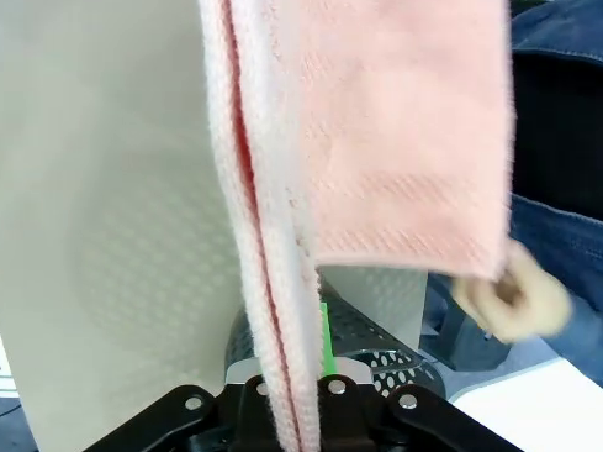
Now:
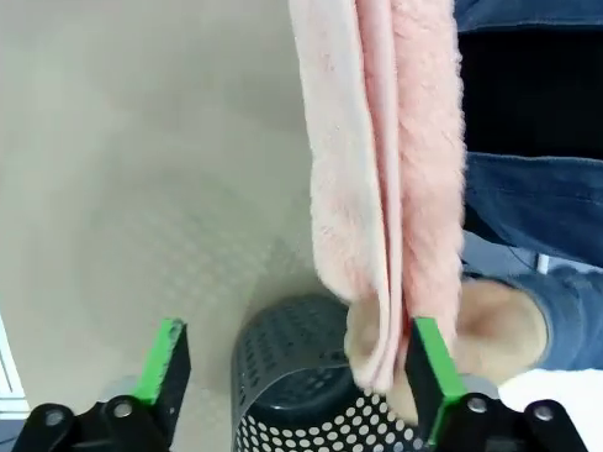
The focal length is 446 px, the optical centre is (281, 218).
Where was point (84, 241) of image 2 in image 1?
[78, 224]
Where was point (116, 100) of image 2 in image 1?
[117, 78]
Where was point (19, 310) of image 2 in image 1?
[9, 292]
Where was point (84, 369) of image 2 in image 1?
[74, 354]
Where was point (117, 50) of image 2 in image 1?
[120, 25]
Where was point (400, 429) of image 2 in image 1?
hidden
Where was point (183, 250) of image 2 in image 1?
[180, 237]
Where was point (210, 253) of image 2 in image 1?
[208, 241]
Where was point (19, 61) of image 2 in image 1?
[16, 33]
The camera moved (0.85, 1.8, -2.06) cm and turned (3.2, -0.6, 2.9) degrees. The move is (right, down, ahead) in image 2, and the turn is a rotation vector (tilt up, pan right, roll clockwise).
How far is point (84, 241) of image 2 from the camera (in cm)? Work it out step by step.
Same point in image 1: (78, 224)
Lens distortion: too large to triangulate
Depth by eye ≈ 51.3 cm
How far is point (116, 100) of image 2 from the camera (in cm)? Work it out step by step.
Same point in image 1: (117, 78)
Lens distortion: too large to triangulate
Depth by eye ≈ 49.1 cm
